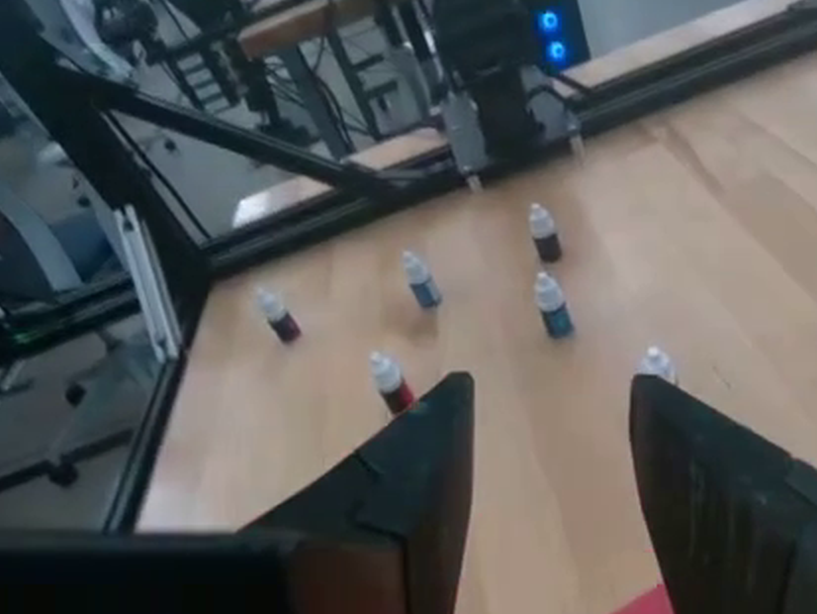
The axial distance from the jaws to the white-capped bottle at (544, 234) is 15.2 inches.
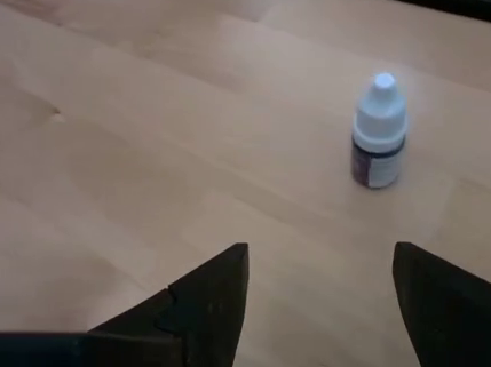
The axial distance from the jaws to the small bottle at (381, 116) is 0.8 inches.
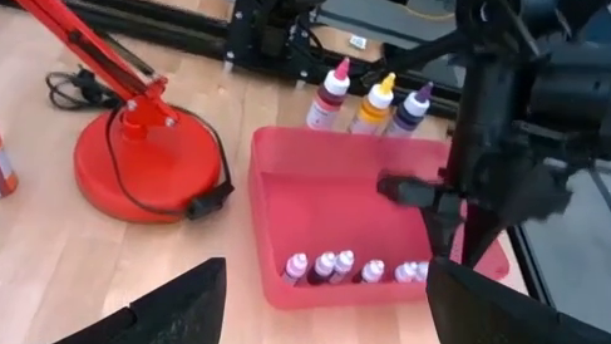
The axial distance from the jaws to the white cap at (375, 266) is 10.1 inches.
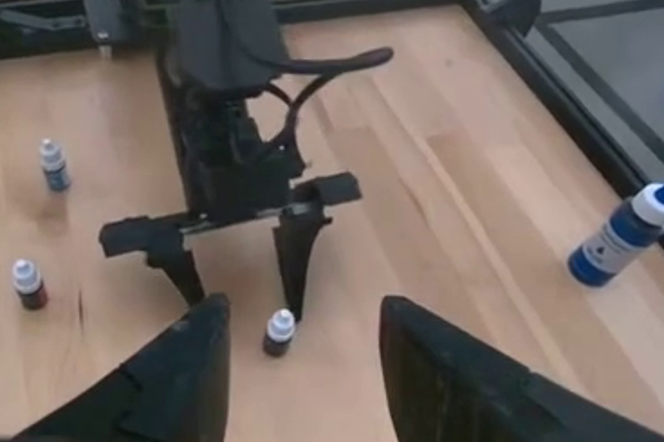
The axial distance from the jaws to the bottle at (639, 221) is 11.6 inches.
